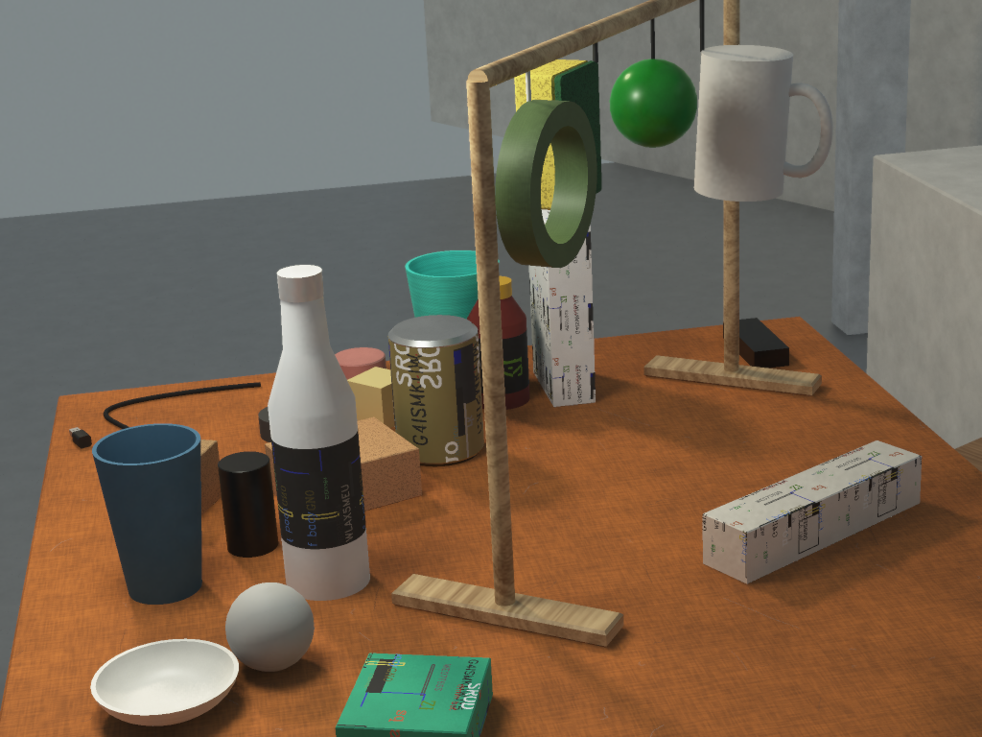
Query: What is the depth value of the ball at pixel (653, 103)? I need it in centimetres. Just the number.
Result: 122.4
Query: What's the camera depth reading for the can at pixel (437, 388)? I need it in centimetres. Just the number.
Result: 133.5
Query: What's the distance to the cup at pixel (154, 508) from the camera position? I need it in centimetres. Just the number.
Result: 112.6
